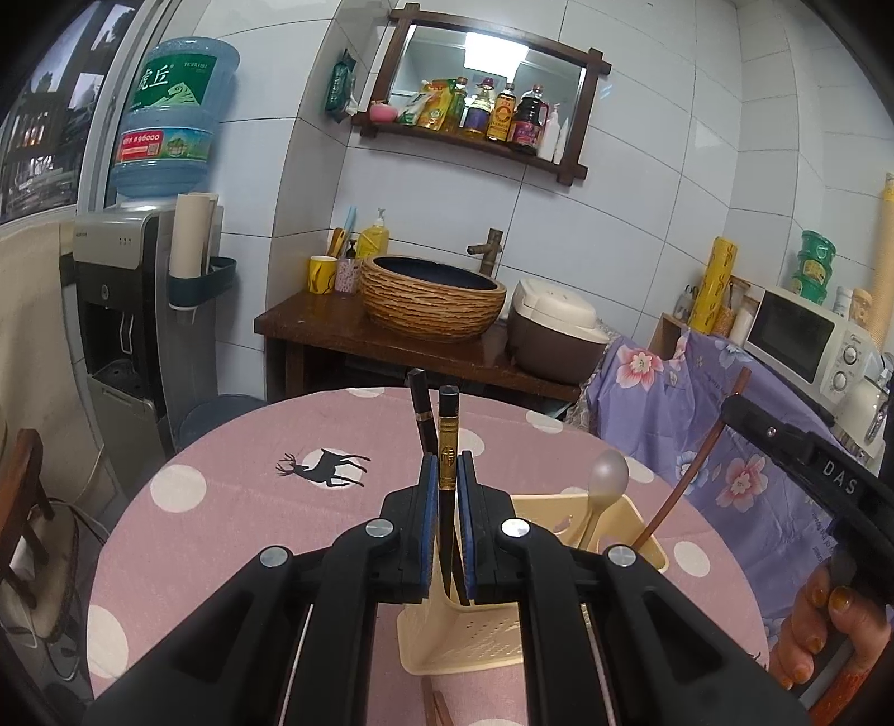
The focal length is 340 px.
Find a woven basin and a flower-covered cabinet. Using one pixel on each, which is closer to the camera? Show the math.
Woven basin: pixel (433, 299), depth: about 72.2 cm
Flower-covered cabinet: pixel (699, 391), depth: about 87.9 cm
Compare the depths: 72.2 < 87.9
Closer: woven basin
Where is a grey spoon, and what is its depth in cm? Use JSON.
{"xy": [607, 481], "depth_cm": 19.9}
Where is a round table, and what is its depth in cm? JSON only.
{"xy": [224, 503], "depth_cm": 27.9}
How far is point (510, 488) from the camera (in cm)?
41.7
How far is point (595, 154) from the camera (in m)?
0.918
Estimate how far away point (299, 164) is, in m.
0.674
